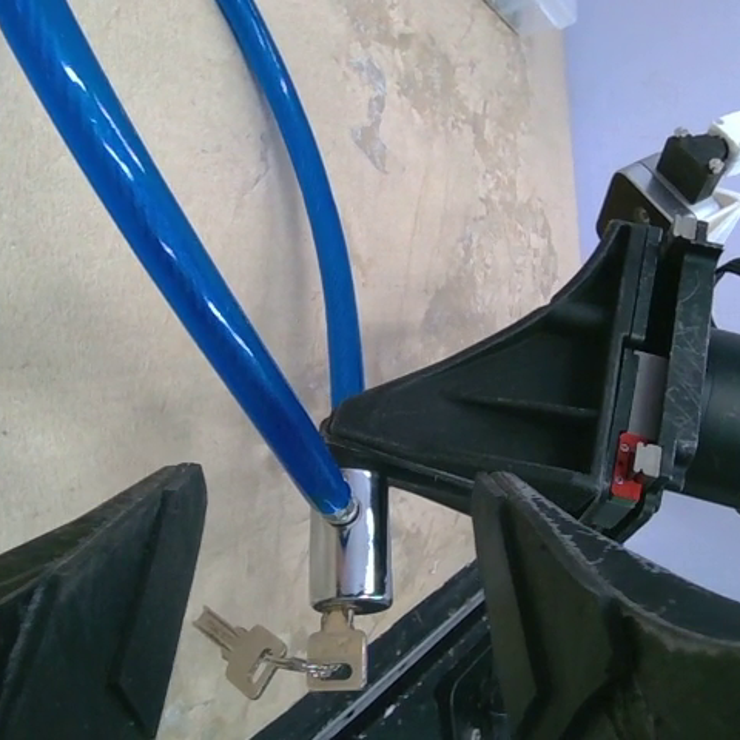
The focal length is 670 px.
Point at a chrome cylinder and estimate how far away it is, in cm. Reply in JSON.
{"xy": [350, 585], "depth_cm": 19.1}
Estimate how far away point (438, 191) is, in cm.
40.2
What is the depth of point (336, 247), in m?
0.27
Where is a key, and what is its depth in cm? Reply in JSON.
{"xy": [336, 646], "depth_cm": 18.9}
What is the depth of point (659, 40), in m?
0.62
